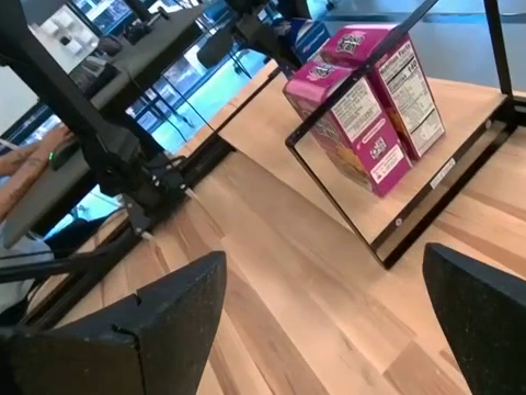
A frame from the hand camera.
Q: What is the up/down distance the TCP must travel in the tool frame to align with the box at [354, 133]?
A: 0.003 meters up
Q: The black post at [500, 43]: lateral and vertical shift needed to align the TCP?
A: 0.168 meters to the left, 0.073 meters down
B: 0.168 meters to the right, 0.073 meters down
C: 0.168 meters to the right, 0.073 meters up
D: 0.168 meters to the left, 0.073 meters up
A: C: 0.168 meters to the right, 0.073 meters up
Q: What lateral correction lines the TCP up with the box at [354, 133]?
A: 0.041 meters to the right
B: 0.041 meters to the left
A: A: 0.041 meters to the right
